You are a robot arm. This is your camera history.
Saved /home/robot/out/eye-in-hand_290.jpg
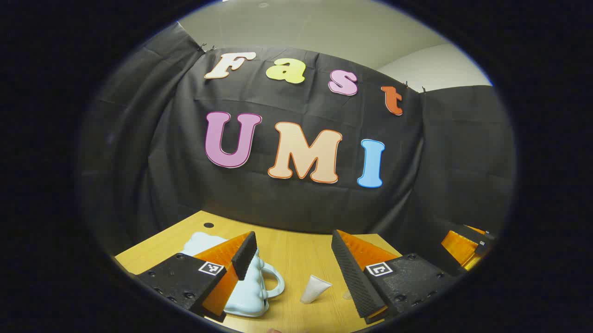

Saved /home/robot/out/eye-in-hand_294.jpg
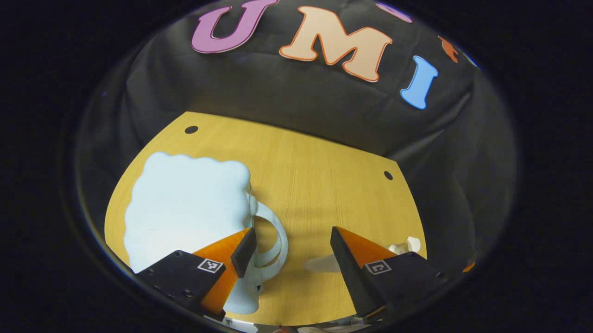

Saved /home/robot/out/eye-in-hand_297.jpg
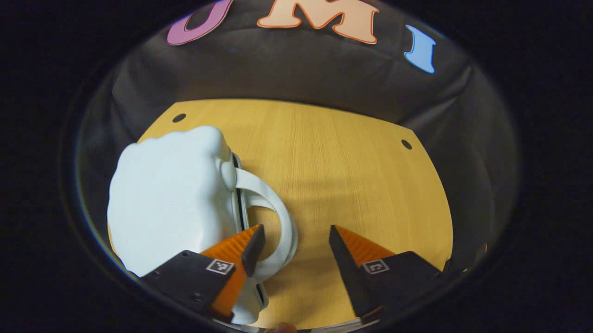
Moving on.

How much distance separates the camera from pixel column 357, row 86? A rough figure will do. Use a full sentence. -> Pixel column 357, row 86 appears at a camera distance of 392 mm.
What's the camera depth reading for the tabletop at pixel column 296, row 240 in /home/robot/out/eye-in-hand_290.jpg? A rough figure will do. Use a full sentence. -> Measured from the camera, the tabletop at pixel column 296, row 240 in /home/robot/out/eye-in-hand_290.jpg is 730 mm away.
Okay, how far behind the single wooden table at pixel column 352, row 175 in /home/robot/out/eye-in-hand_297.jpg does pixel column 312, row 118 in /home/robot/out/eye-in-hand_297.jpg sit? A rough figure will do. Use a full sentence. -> Seen from the camera, pixel column 312, row 118 in /home/robot/out/eye-in-hand_297.jpg lies further off than the single wooden table at pixel column 352, row 175 in /home/robot/out/eye-in-hand_297.jpg by about 119 mm.
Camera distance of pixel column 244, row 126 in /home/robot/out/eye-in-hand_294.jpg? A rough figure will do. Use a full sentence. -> Measured from the camera, pixel column 244, row 126 in /home/robot/out/eye-in-hand_294.jpg is 646 mm away.
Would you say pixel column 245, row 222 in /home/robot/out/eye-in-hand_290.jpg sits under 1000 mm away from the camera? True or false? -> True
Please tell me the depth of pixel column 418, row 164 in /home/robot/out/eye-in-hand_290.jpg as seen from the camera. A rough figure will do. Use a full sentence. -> The estimated depth of pixel column 418, row 164 in /home/robot/out/eye-in-hand_290.jpg from the camera is 776 mm.
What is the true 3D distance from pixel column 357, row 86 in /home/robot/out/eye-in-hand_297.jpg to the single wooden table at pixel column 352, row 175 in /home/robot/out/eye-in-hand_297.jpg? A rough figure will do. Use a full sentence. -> The real-world distance between pixel column 357, row 86 in /home/robot/out/eye-in-hand_297.jpg and the single wooden table at pixel column 352, row 175 in /home/robot/out/eye-in-hand_297.jpg is approximately 347 mm.
